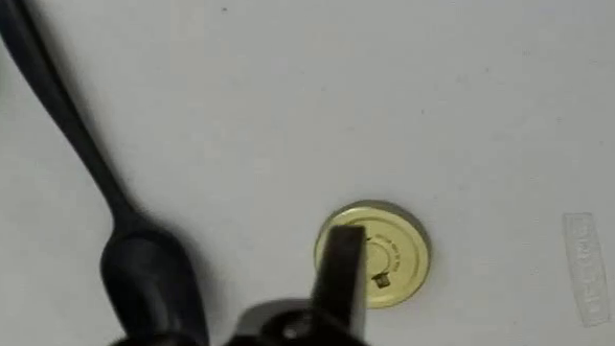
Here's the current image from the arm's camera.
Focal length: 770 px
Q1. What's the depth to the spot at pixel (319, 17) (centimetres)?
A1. About 39.9 centimetres.

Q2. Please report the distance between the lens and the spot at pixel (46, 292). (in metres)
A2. About 0.498 metres.

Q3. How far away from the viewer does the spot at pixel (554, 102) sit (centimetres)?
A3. About 39.2 centimetres.

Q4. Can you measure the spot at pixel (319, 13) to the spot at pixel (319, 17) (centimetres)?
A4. About 0.2 centimetres.

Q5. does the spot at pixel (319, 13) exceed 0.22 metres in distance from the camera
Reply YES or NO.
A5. YES.

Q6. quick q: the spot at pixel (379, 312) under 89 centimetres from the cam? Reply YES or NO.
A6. YES.

